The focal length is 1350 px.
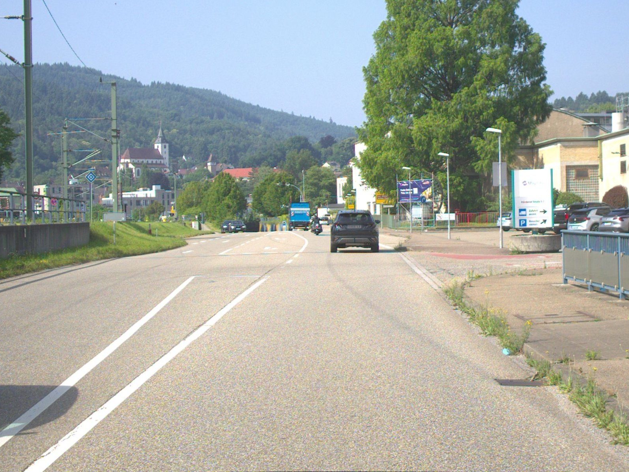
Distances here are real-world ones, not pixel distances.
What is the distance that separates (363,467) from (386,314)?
12.6 meters

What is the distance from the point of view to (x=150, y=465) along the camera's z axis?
27.8ft

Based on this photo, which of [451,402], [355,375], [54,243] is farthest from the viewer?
[54,243]

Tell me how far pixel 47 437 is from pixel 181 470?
5.09 ft

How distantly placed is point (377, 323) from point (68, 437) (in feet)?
34.3

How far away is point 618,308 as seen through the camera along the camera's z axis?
19.8 metres

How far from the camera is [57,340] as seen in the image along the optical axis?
16.8 metres

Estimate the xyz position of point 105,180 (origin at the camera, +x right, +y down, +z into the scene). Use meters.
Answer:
(-12.12, -3.20, 78.28)

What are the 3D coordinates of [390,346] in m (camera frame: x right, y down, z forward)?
(0.91, 1.32, 16.19)

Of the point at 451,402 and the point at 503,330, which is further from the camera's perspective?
the point at 503,330

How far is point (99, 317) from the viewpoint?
20398 mm

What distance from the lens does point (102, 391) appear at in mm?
11822

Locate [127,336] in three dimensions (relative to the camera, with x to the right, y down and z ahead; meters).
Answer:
(-2.41, 1.28, 17.38)

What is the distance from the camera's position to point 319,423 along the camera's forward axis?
10.0 m

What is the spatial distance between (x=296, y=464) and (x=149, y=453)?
0.99 metres

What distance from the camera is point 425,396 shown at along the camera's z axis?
11646mm

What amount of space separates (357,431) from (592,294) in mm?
14029

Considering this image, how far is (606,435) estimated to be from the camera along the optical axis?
31.3 ft

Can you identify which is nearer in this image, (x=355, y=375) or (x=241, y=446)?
(x=241, y=446)

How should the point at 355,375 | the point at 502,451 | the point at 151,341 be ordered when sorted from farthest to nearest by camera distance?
the point at 151,341, the point at 355,375, the point at 502,451

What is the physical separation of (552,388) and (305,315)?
887 centimetres

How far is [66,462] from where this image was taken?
8.46 m

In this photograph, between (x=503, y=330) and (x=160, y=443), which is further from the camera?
(x=503, y=330)
